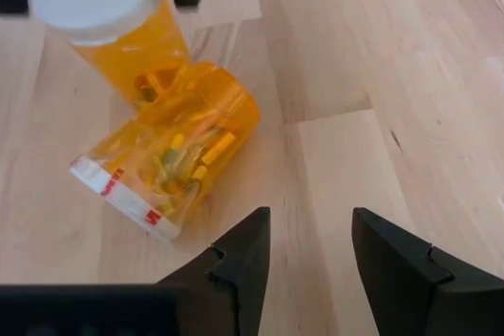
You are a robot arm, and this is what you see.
up or down, end-effector frame, gripper line to the white cap at (94, 16), how far
[m] Digits only. Positive means up. -> 0.067
In the left-right direction, how far is the white cap at (94, 16) from the fingers? [m] Digits only. Count right as positive. -> -0.073
How far are the tips of the gripper jaws from the bottle at (119, 27)? [m] Digits only. -> 0.093
